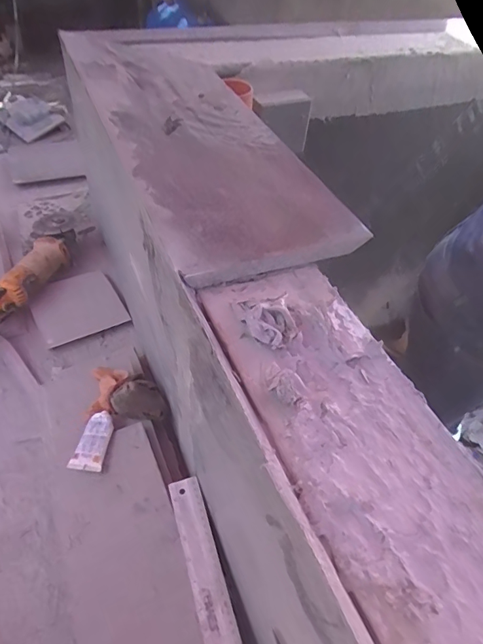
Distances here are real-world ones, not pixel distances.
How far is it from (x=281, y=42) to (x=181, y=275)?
2.892 ft

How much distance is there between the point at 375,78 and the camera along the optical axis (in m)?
1.024

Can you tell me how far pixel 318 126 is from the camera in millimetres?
1038

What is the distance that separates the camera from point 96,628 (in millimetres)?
567

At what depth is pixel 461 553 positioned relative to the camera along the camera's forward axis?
29.3cm

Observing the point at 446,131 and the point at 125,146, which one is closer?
the point at 125,146

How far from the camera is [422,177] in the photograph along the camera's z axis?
52.30 inches

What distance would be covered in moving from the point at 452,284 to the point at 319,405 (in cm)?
63.7

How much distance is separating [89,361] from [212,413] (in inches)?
20.10

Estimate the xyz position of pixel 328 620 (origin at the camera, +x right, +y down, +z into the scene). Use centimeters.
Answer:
(5.2, 17.9, 27.5)

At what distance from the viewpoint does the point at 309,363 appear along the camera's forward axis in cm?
39.0

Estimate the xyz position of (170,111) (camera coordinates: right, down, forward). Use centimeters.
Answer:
(-10.0, -29.8, 64.8)

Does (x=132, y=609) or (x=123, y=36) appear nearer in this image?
(x=132, y=609)

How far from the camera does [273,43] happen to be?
104.9cm

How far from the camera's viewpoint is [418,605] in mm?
272

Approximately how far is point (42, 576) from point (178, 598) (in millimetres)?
207

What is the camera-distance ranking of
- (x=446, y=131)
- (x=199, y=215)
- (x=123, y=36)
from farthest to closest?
(x=446, y=131), (x=123, y=36), (x=199, y=215)

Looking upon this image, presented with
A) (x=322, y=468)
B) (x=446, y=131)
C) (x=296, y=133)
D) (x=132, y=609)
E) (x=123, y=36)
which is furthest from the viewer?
(x=446, y=131)

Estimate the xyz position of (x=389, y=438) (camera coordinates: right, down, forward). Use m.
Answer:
(0.112, 0.088, 0.346)

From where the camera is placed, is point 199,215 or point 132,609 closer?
point 199,215

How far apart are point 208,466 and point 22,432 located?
1.267 feet

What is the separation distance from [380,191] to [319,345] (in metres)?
1.046

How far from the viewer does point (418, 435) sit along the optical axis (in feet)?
1.149
